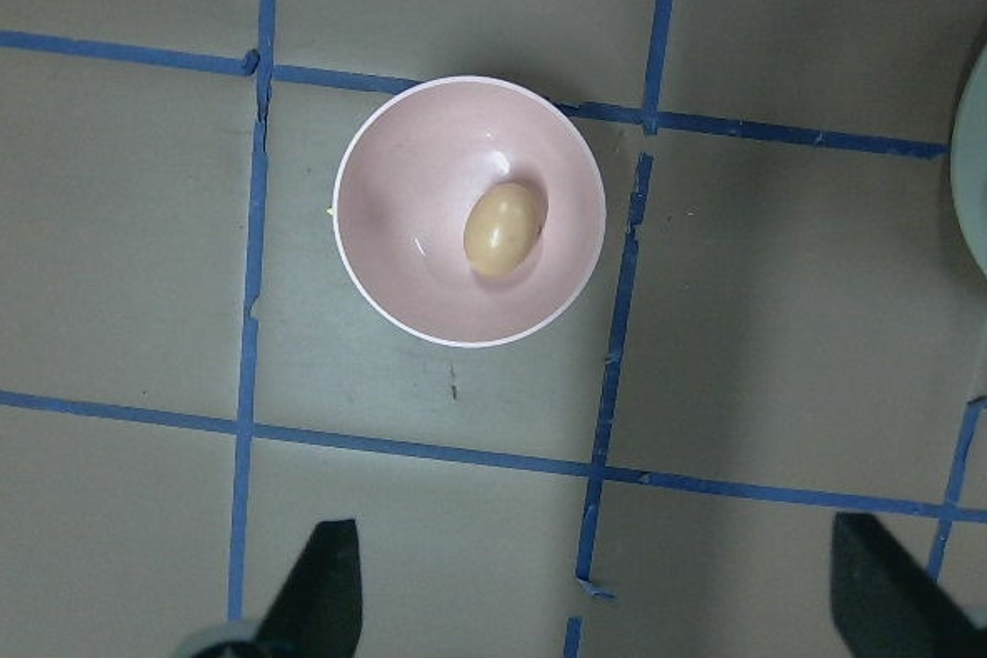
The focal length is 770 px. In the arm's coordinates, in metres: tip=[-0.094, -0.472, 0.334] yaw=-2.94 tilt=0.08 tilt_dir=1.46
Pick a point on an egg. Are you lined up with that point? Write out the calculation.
Egg: pixel (504, 224)
Where the gripper would land: (563, 264)
Offset right in the image ≈ -0.035 m
Offset up in the image ≈ 0.023 m
Image right, in the arm's axes = (cos(yaw), sin(yaw)) = (cos(-2.94), sin(-2.94)) = (-0.980, -0.200)
Image up, in the arm's axes = (-sin(yaw), cos(yaw)) = (0.200, -0.980)
Move = offset right × image right + offset up × image up = -0.035 × (-0.980, -0.200) + 0.023 × (0.200, -0.980) = (0.039, -0.016) m
Goal = tip + move = (-0.094, -0.472) + (0.039, -0.016) = (-0.055, -0.488) m
Distance to move = √(0.039² + (-0.016)²) = 0.042 m
Lined up (within 0.02 m)? 0.042 ≥ 0.02, so no
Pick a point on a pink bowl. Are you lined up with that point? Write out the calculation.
Pink bowl: pixel (452, 137)
Where the gripper would land: (563, 264)
Offset right in the image ≈ -0.066 m
Offset up in the image ≈ 0.075 m
Image right, in the arm's axes = (cos(yaw), sin(yaw)) = (cos(-2.94), sin(-2.94)) = (-0.980, -0.200)
Image up, in the arm's axes = (-sin(yaw), cos(yaw)) = (0.200, -0.980)
Move = offset right × image right + offset up × image up = -0.066 × (-0.980, -0.200) + 0.075 × (0.200, -0.980) = (0.080, -0.060) m
Goal = tip + move = (-0.094, -0.472) + (0.080, -0.060) = (-0.014, -0.532) m
Distance to move = √(0.080² + (-0.060)²) = 0.100 m
Lined up (within 0.02 m)? 0.100 ≥ 0.02, so no
